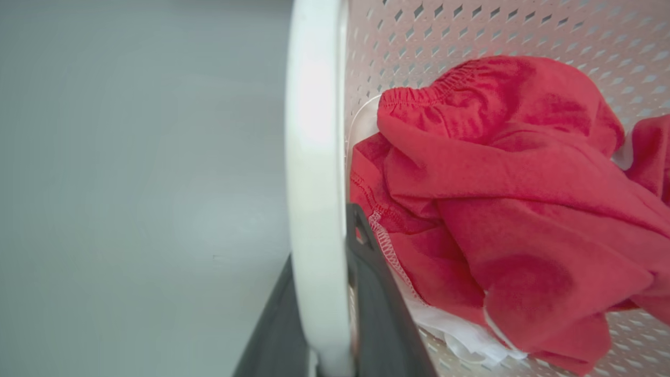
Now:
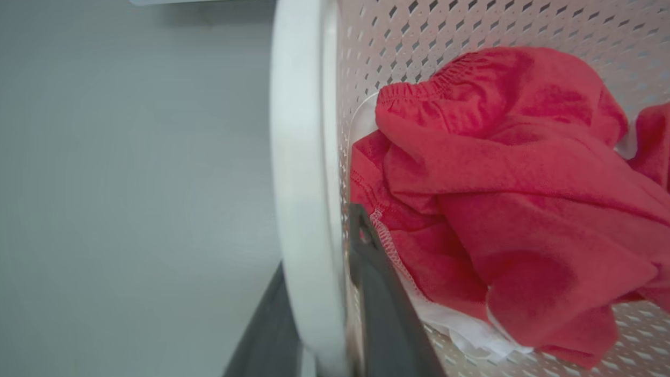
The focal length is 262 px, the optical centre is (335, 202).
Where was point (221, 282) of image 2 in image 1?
[217, 280]
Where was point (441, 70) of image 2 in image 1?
[443, 76]
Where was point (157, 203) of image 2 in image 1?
[153, 199]
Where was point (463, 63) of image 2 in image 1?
[465, 70]
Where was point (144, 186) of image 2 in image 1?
[141, 181]
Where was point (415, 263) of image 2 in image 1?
[413, 267]
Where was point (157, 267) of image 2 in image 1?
[152, 263]
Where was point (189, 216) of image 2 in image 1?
[186, 213]
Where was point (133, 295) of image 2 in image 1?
[126, 291]
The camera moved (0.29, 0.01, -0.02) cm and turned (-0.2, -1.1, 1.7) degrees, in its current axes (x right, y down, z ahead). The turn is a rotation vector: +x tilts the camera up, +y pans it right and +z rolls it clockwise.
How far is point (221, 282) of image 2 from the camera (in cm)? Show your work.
In image 1: (217, 280)
Lens distortion: small
Corrected for the turn = (217, 280) rotated by (0.2, 1.1, -1.7) degrees = (225, 282)
Disparity in x = 225 − 221 = 4 px, too small to triangulate
Estimated depth ≈ 20.1 cm
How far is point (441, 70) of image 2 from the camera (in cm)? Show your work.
In image 1: (443, 76)
Lens distortion: small
Corrected for the turn = (443, 76) rotated by (0.2, 1.1, -1.7) degrees = (445, 71)
Disparity in x = 445 − 441 = 4 px, too small to triangulate
Estimated depth ≈ 17.7 cm
